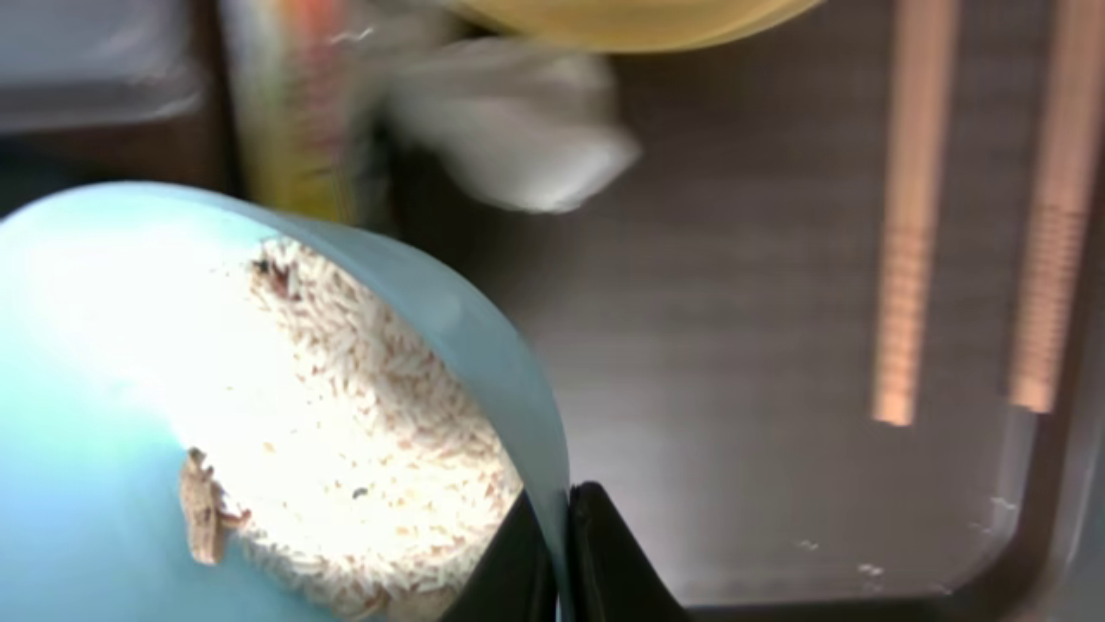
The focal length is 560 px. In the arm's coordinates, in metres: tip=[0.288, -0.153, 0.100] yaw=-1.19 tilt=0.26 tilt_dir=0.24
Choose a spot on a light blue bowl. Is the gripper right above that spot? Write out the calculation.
Light blue bowl: pixel (97, 244)
Spot straight below the gripper: (543, 349)
Offset right in the picture ≈ -0.082 m
Offset up in the picture ≈ 0.043 m
Picture right, in the arm's axes = (cos(yaw), sin(yaw)) = (cos(-1.19), sin(-1.19)) = (0.372, -0.928)
Picture up, in the arm's axes = (-sin(yaw), cos(yaw)) = (0.928, 0.372)
Move = offset right × picture right + offset up × picture up = -0.082 × (0.372, -0.928) + 0.043 × (0.928, 0.372) = (0.009, 0.092) m
Goal = tip + move = (0.288, -0.153) + (0.009, 0.092) = (0.297, -0.061) m
Length of the move = √(0.009² + 0.092²) = 0.092 m
Lined up (within 0.02 m)? 0.092 ≥ 0.02, so no
